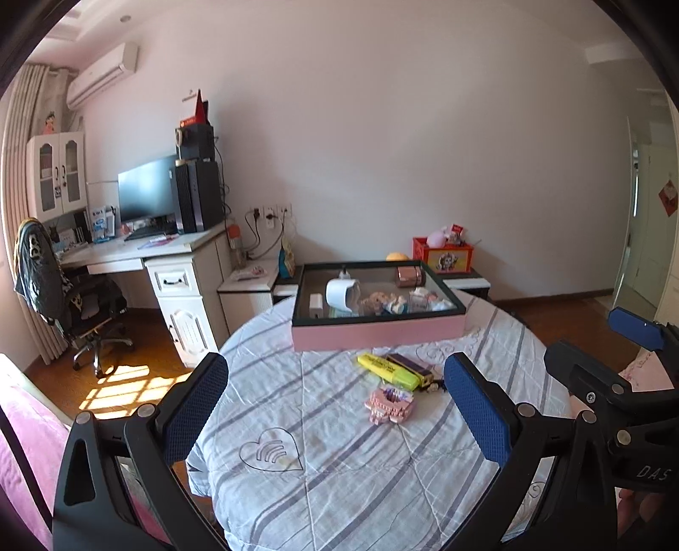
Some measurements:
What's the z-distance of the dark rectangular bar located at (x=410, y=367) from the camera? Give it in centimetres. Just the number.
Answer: 31.8
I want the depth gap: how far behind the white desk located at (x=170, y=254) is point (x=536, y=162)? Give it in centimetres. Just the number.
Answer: 28.0
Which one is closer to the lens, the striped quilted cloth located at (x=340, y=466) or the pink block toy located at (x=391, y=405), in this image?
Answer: striped quilted cloth
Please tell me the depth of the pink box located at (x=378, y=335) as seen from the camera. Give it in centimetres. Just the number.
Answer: 38.4
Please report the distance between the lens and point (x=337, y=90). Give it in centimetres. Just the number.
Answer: 120.1
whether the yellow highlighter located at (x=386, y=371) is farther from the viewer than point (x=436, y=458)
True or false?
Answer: true
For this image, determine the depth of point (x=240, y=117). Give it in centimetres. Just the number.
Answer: 124.7
